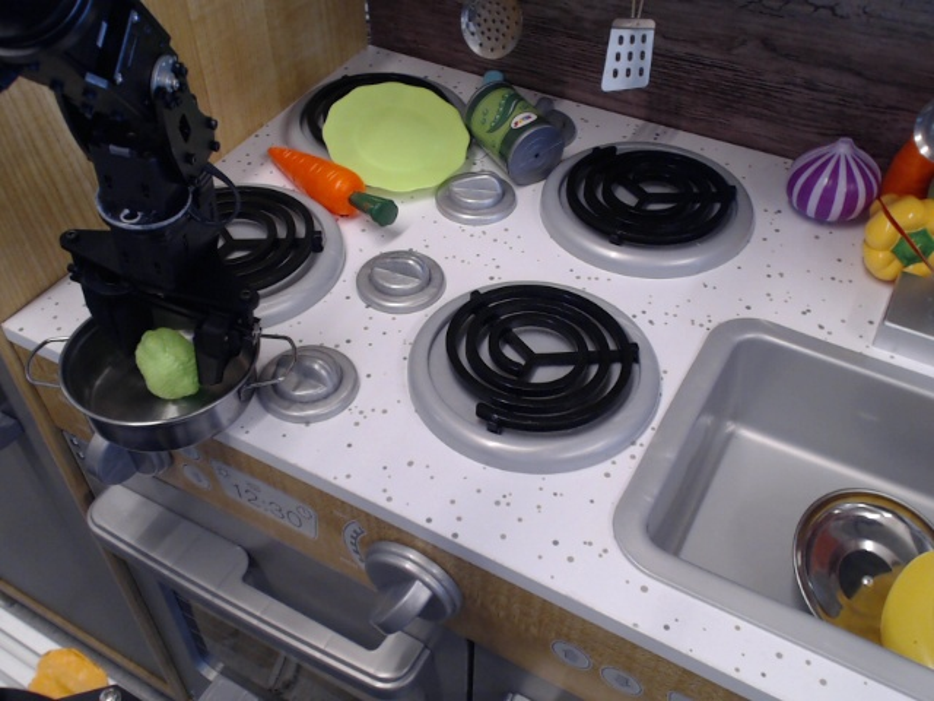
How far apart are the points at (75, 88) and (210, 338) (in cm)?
14.3
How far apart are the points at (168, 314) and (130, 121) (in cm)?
10.6
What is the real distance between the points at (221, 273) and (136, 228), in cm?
5.6
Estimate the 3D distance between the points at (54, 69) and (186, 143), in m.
0.078
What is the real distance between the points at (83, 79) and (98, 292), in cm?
15.7
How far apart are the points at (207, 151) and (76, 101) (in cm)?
6.8
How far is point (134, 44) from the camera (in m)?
0.312
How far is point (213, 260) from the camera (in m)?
0.430
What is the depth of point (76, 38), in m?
0.266
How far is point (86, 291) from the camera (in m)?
0.430
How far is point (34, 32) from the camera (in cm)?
25.6
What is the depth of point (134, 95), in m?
0.320
